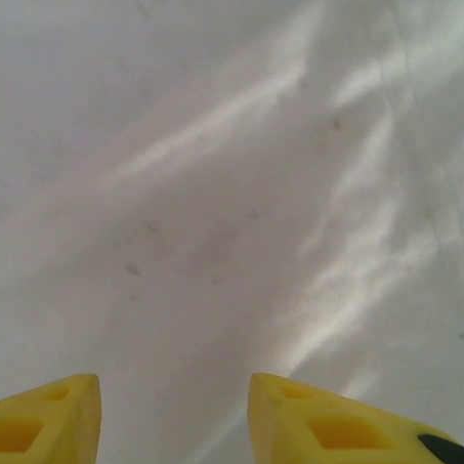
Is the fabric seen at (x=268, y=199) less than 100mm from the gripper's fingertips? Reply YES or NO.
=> YES
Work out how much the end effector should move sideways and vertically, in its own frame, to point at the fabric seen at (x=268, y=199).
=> 28mm right / 32mm up
